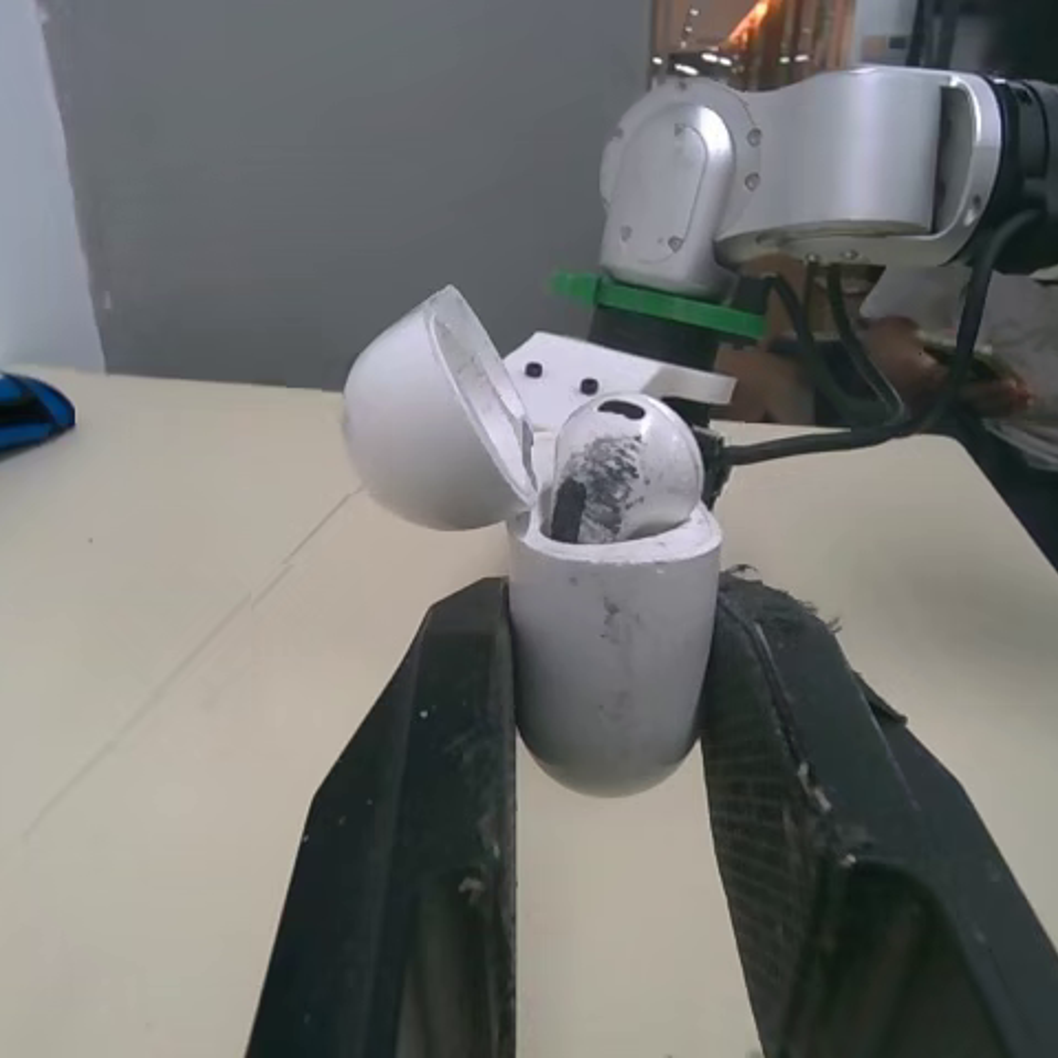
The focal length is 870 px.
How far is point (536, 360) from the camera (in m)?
0.266
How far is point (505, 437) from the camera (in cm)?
8.0
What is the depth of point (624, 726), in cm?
8.0
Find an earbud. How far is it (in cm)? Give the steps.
Position in the image: (629, 472)
Edge pixels: (556, 469), (702, 469)
Apparent span = 702 − 556 = 146 px
Actual span ≈ 1.4 cm
Depth = focal length × actual span ÷ apparent span = 870 × 1.4 ÷ 146 = 8.3 cm
